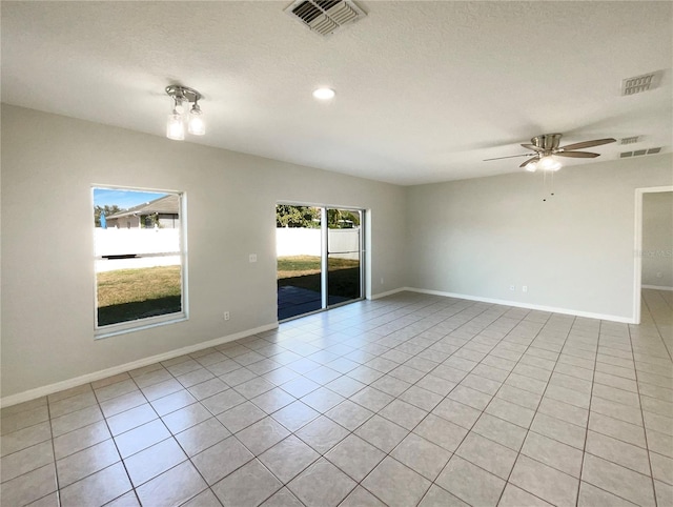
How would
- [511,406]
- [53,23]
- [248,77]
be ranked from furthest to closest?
[511,406], [248,77], [53,23]

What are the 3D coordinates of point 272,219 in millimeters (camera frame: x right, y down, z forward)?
(-1006, -541, 4547)

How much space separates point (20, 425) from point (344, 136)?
4.02m

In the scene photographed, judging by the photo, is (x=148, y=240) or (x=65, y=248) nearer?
(x=65, y=248)

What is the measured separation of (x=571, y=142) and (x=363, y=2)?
366cm

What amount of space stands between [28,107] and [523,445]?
16.4 ft

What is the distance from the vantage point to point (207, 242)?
3857 mm

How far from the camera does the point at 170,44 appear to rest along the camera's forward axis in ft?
5.79

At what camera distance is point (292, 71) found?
2061 millimetres

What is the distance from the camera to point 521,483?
1762 mm

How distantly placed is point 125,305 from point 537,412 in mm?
4389

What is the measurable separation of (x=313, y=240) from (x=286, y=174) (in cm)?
149

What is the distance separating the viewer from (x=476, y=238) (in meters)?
6.27

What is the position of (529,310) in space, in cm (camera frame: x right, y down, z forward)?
(372, 111, 555)

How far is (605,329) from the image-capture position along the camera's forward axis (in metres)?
4.46

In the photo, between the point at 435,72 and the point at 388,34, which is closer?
the point at 388,34

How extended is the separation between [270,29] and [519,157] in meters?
4.26

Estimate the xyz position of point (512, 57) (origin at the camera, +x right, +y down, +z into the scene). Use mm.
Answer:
(1169, -1302, 1908)

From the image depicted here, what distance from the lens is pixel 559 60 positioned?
1.94m

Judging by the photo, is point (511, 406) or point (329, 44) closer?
point (329, 44)

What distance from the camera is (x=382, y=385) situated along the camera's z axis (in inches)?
114

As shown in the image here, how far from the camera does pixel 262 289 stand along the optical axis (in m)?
4.48

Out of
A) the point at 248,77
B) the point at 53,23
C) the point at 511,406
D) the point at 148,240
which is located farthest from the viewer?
the point at 148,240
